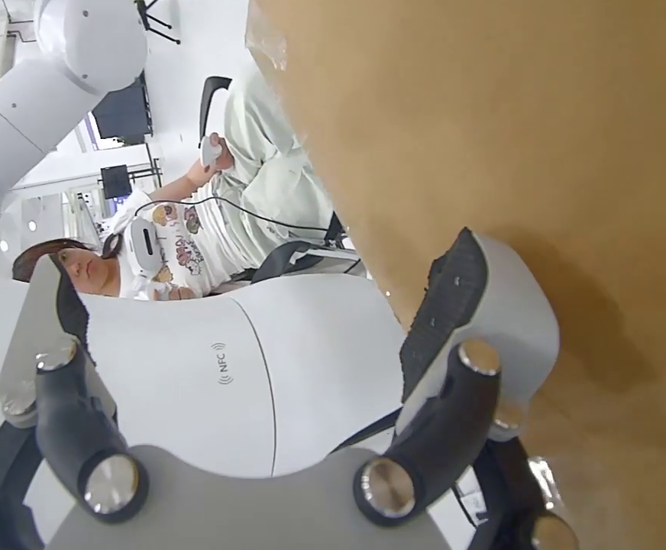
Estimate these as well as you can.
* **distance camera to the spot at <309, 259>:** 898 mm
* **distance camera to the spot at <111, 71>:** 357 mm
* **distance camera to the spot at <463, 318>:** 89 mm
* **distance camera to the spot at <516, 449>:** 90 mm
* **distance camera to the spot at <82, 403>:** 66 mm
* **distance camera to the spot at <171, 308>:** 351 mm
